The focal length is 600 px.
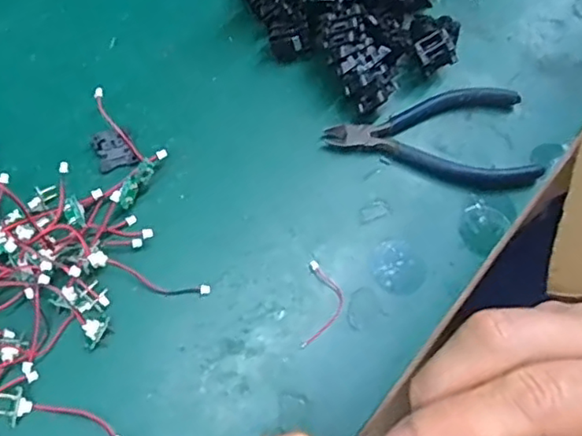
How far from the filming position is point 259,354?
0.944 ft

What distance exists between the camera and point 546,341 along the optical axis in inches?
7.52

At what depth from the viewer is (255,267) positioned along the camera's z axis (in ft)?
1.002

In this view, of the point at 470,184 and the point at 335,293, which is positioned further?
the point at 470,184

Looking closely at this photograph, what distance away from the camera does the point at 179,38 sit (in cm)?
35.8

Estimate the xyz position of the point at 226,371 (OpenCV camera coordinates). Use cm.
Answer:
(-3.1, 7.2, 28.2)

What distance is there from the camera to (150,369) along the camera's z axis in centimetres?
27.7

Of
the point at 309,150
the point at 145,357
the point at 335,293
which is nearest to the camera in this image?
the point at 145,357

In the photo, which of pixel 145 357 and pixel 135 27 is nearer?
pixel 145 357

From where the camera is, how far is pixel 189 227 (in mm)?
307

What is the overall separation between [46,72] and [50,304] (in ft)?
0.461

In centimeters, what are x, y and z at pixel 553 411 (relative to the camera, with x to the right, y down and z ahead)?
(7.3, 5.4, 17.4)

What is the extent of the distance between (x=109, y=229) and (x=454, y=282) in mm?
179

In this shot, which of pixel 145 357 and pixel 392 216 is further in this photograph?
pixel 392 216

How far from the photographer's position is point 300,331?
0.296 meters

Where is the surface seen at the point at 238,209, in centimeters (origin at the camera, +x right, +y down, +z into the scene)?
(-2.8, -0.4, 31.8)

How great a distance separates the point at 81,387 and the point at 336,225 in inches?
5.89

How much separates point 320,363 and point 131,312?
0.095 meters

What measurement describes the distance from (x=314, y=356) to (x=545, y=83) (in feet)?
0.751

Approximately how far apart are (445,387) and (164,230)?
163 mm

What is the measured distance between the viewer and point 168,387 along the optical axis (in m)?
0.276

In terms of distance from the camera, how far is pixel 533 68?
386 mm

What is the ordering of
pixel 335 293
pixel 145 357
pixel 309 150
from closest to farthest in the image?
1. pixel 145 357
2. pixel 335 293
3. pixel 309 150
